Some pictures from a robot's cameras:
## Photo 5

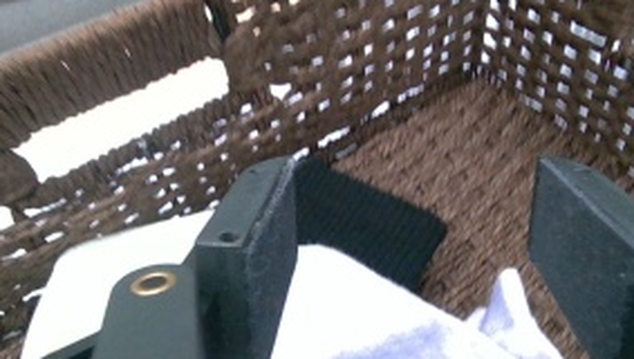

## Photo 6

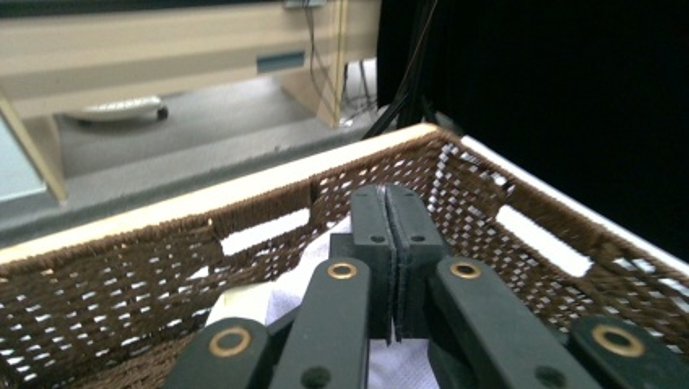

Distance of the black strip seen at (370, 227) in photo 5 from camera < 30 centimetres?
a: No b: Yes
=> b: Yes
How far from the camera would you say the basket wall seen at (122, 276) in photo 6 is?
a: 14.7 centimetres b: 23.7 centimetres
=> b: 23.7 centimetres
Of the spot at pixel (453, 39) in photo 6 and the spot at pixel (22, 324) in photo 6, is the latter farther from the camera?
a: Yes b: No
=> b: No
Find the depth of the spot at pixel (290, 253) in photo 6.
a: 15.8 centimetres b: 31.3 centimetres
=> b: 31.3 centimetres
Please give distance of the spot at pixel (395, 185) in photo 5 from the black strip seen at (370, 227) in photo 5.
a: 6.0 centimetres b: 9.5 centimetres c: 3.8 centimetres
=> a: 6.0 centimetres
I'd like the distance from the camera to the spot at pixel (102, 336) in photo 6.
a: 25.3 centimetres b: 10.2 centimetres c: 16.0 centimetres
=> a: 25.3 centimetres
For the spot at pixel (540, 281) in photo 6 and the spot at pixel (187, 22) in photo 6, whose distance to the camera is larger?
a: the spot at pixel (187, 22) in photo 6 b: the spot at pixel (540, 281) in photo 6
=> a: the spot at pixel (187, 22) in photo 6
